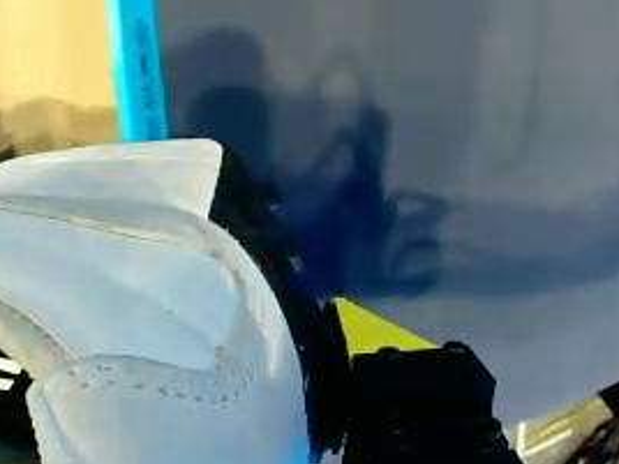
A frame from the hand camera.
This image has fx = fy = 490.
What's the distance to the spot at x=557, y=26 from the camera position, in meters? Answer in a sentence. The range from the camera to the spot at x=557, y=26 is 0.450m.
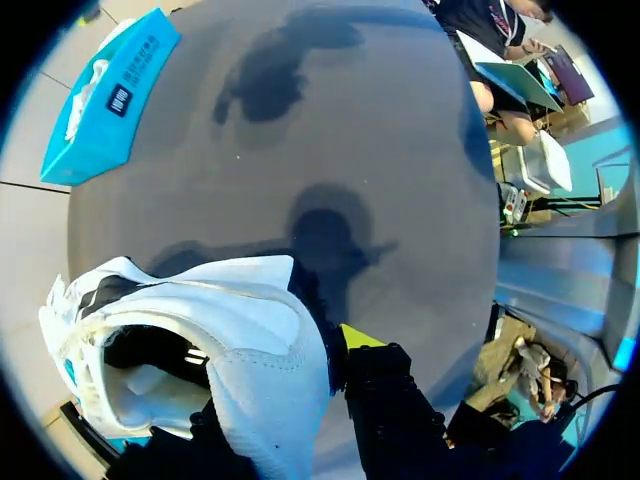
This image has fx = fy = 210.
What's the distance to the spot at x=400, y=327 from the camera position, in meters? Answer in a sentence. The range from the camera to the spot at x=400, y=327 is 0.257m.
